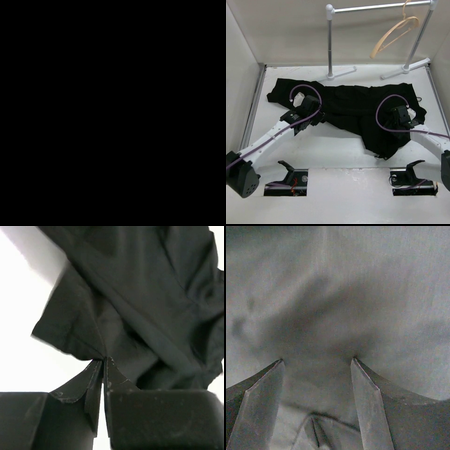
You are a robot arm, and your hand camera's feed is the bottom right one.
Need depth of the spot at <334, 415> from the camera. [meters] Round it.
about 0.18 m
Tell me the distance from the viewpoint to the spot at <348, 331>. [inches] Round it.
about 6 in
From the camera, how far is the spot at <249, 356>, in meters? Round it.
about 0.17 m
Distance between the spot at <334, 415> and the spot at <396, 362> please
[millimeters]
about 84 mm
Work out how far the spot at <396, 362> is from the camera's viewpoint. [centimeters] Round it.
about 15 cm
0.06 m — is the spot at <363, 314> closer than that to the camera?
no
